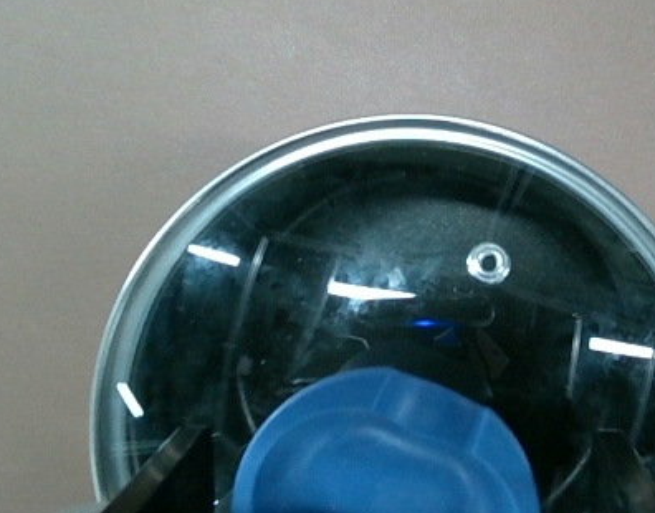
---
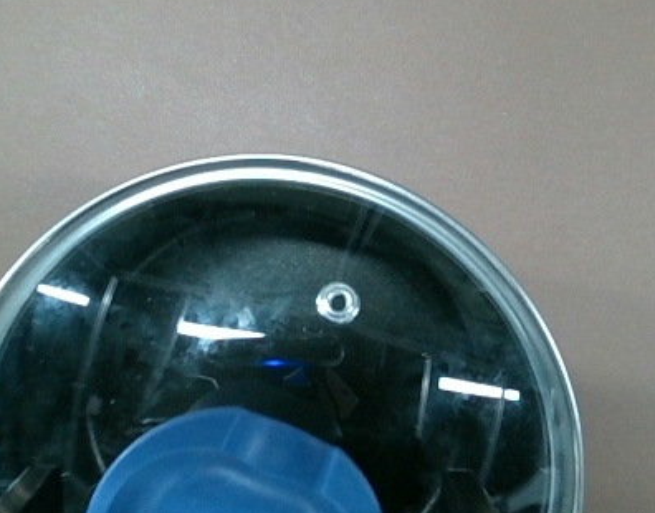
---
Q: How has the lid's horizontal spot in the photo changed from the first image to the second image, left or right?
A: left
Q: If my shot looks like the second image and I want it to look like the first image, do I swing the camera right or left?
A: left
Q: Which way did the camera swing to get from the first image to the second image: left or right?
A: right
